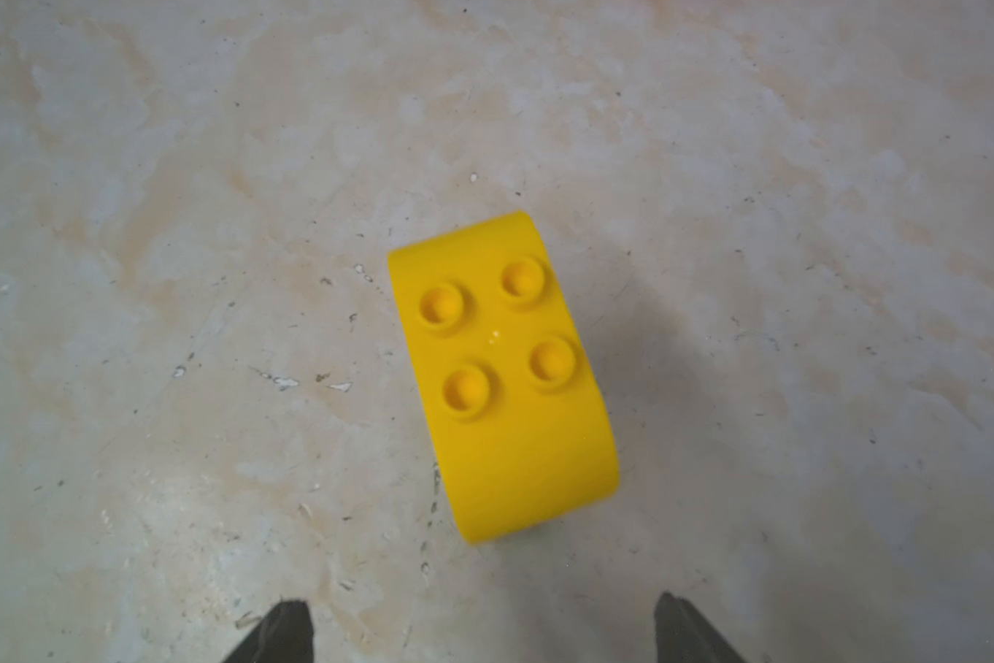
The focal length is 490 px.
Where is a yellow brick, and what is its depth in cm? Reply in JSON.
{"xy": [506, 385], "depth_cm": 8.5}
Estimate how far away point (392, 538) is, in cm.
16.6
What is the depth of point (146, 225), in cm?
21.1
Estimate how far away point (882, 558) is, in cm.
16.1
